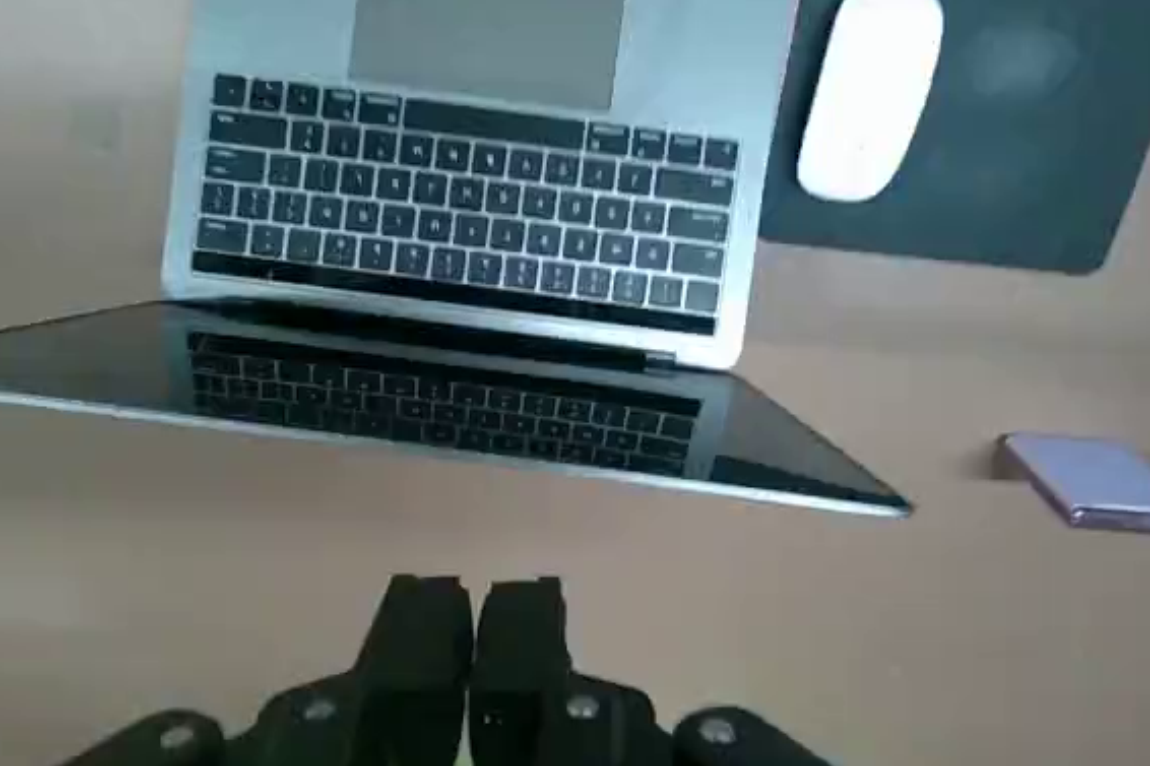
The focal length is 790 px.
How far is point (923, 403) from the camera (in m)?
0.510
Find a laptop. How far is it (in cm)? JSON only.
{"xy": [478, 185], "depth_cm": 40.4}
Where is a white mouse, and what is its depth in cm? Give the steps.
Position in the image: (868, 61)
Edge pixels: (819, 78), (923, 106)
Apparent span = √((923 − 819)² + (106 − 78)²) = 108 px
Physical span ≈ 5.8 cm
Distance from the camera = focal length × physical span / apparent span = 790 × 5.8 / 108 = 42.4 cm
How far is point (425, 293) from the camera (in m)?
0.407
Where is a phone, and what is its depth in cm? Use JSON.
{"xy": [1088, 480], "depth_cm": 46.2}
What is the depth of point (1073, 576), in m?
0.551
